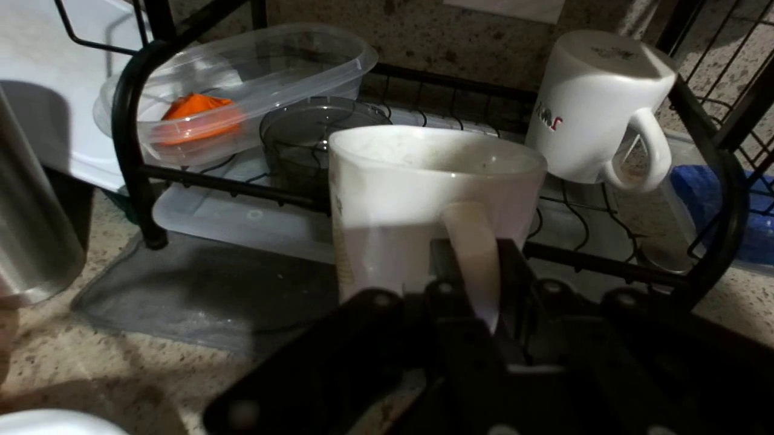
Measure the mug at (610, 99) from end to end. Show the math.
Actual size: about 12.6 cm
Edge pixels: (590, 183), (626, 37)
Apparent size = sqrt((626 - 590)^2 + (183 - 37)^2) = 150 px
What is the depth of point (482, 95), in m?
0.486
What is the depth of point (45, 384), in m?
0.278
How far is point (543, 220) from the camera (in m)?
0.358
